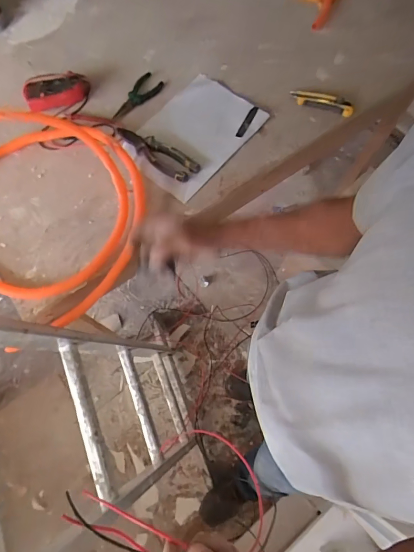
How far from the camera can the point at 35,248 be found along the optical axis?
0.719 m

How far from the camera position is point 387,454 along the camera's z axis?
0.303 m

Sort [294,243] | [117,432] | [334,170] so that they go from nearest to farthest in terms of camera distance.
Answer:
[294,243] → [117,432] → [334,170]

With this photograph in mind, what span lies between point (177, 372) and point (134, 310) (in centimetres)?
31.6

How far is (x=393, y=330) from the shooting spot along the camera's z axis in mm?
296

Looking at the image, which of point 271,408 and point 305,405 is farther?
point 271,408

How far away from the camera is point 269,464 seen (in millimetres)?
727

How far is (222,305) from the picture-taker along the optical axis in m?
1.511

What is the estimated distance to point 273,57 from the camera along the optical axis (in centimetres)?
90.8

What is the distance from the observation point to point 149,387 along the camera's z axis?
1385mm

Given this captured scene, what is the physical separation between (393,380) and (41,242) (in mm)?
672

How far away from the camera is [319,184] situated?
1.609 meters

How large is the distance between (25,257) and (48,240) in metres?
0.055

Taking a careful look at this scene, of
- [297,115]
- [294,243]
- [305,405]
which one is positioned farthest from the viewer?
[297,115]

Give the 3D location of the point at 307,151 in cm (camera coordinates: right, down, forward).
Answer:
(23.1, -28.6, 81.7)

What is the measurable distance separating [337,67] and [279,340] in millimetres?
720

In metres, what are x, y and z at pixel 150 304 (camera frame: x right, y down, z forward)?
(-0.240, 0.121, 1.493)

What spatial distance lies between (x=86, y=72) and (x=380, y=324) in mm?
895

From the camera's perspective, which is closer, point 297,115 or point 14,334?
point 14,334

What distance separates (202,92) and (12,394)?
1.271 metres

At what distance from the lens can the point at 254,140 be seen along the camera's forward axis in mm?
799

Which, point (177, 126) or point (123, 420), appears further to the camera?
point (123, 420)

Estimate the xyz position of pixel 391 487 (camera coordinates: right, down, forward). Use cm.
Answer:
(16.1, 18.5, 31.1)
